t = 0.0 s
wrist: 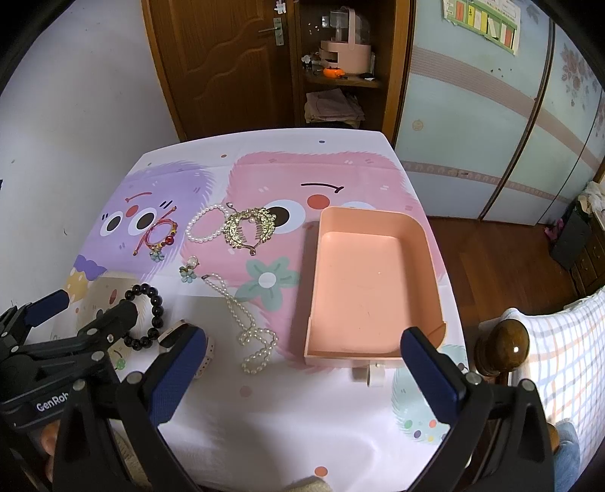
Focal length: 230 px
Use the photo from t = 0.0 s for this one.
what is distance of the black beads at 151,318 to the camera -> Approx. 25 centimetres
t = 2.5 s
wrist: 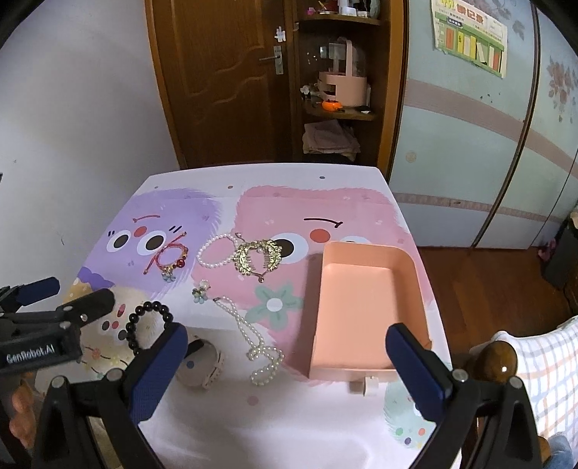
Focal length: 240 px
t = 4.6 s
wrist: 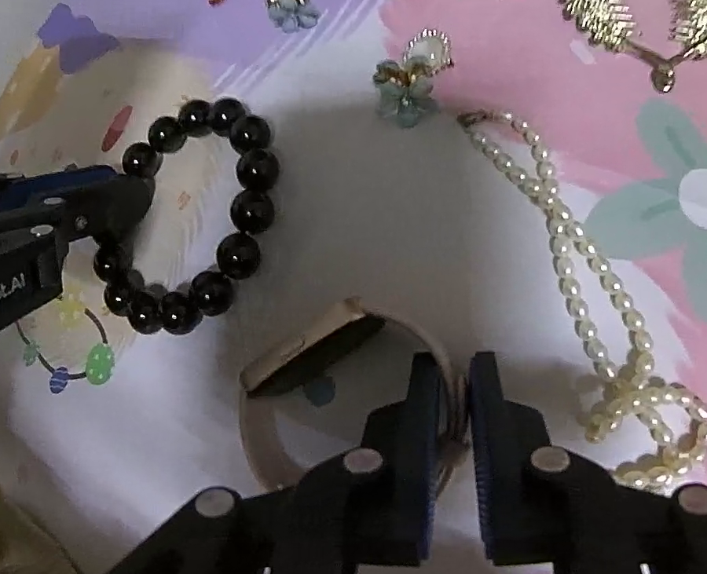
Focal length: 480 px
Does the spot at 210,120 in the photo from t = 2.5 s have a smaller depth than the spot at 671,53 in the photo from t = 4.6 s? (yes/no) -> No
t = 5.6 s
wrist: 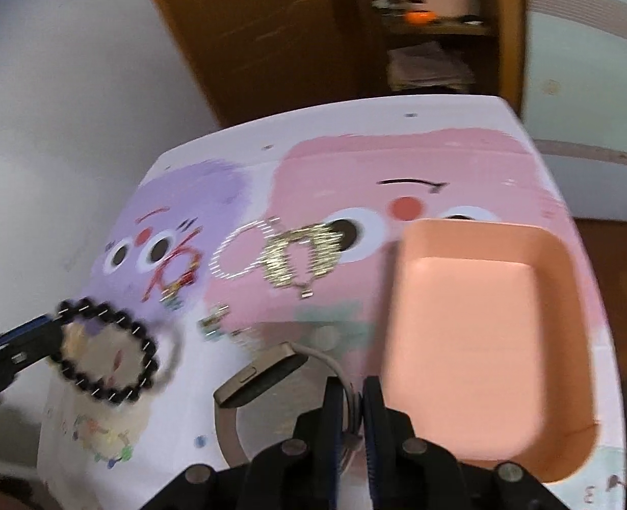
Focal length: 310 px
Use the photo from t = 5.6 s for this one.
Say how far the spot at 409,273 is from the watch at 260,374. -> Approx. 16 centimetres
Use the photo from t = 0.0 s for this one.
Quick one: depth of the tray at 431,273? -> Approx. 22 centimetres
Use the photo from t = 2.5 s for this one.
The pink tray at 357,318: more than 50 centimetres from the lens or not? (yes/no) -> No
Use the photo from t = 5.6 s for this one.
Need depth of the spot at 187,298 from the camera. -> Approx. 31 centimetres
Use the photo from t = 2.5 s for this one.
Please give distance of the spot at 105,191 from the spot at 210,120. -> Approx. 83 centimetres
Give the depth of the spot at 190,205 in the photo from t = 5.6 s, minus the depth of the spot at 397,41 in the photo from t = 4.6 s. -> 26 centimetres
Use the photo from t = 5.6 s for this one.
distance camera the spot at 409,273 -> Approx. 24 centimetres
